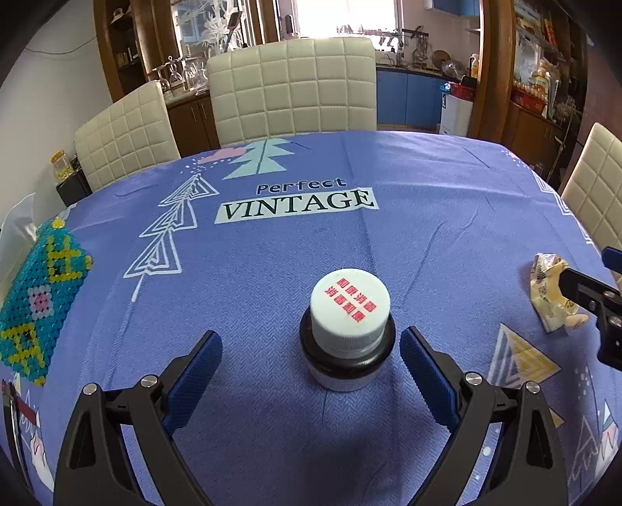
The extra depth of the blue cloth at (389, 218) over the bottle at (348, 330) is one hundred thirty-five millimetres.
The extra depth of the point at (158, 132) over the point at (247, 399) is three hundred fifty-four millimetres.
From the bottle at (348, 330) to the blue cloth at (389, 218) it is one hundred sixty-one millimetres.
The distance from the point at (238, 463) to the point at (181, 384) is seventy-five millimetres.
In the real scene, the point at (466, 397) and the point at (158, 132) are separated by seven hundred forty-seven millimetres, point to point.
